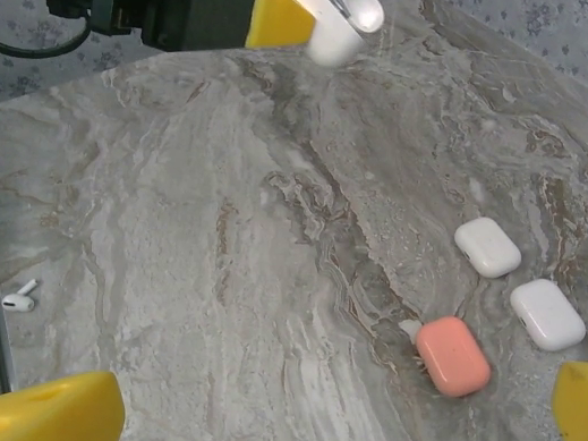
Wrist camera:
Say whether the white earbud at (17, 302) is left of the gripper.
yes
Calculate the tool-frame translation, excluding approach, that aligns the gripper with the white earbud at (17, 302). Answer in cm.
To line the gripper up with the white earbud at (17, 302) in its own frame, it should move 27.6cm to the left and 15.8cm down.
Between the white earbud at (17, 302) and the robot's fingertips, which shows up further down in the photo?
The robot's fingertips are further down in the photo.
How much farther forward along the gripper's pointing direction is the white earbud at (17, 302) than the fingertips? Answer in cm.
In the pointing direction, the distance still to close between the jaws and the white earbud at (17, 302) is 24.1cm.
